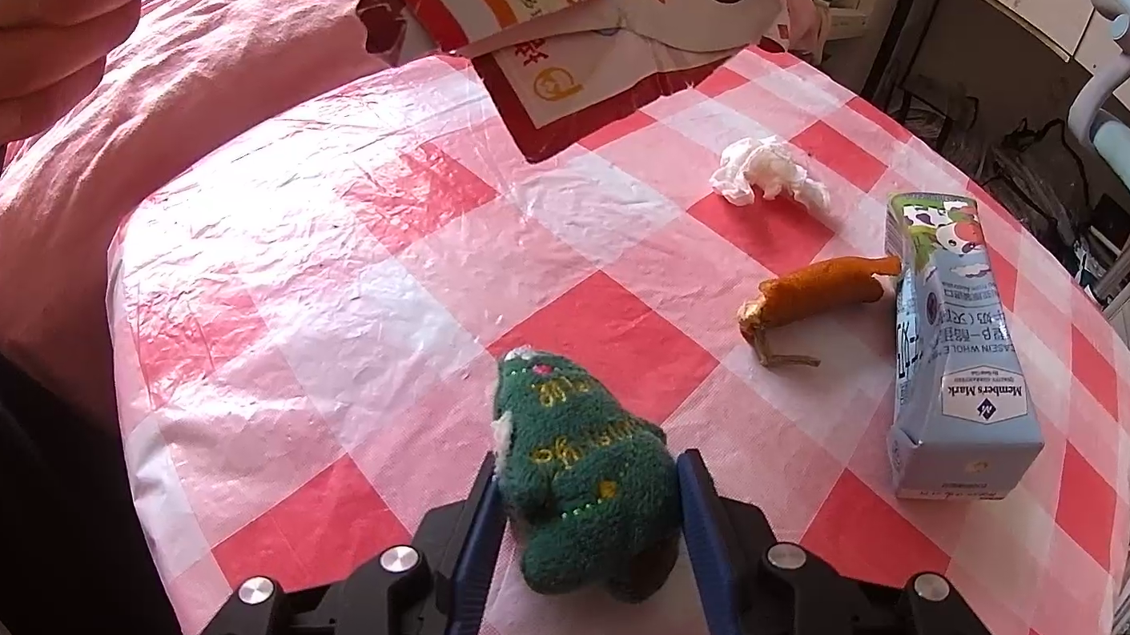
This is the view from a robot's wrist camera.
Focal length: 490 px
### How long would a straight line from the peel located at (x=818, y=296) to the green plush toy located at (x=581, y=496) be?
around 11.2 centimeters

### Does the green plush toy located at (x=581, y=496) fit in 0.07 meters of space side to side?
yes

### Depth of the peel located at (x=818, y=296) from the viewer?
around 15.9 centimeters

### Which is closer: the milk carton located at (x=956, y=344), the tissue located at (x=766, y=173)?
the milk carton

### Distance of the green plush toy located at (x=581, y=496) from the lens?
around 9.7 centimeters

